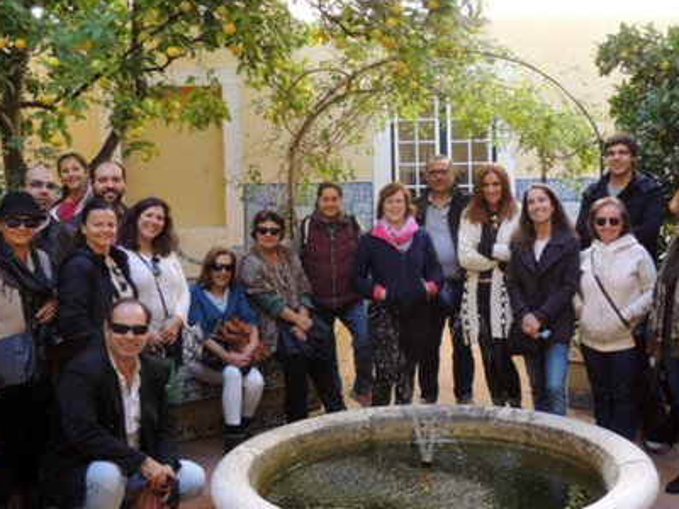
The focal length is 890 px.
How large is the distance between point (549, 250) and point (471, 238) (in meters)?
0.68

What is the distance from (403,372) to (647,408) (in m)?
1.68

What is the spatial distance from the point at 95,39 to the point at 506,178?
2.75m

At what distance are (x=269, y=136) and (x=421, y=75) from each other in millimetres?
5874

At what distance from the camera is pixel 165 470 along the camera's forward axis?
4.08 m

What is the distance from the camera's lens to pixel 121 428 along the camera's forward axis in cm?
428

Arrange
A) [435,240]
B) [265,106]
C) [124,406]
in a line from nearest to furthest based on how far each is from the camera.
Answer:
[124,406] → [435,240] → [265,106]

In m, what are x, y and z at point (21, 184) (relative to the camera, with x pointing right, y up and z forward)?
(-2.11, 0.47, 6.23)

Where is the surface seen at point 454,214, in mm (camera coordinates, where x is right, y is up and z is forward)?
(804, 280, 6203)

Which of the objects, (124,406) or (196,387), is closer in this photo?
(124,406)

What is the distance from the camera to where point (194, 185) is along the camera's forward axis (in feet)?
42.1

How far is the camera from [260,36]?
702cm

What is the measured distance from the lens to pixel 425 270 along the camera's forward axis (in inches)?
237

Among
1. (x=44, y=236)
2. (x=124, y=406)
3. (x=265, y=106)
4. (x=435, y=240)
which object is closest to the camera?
(x=124, y=406)

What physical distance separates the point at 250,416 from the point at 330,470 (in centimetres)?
116

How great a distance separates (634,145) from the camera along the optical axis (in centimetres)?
557

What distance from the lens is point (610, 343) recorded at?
514 centimetres

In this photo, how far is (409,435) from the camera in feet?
17.1

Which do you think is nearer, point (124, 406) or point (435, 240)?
point (124, 406)

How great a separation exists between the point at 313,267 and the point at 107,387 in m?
2.23

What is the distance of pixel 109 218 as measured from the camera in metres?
4.70

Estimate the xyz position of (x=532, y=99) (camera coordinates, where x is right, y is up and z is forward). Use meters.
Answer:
(2.52, 2.04, 11.50)

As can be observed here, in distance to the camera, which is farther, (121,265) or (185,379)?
(185,379)
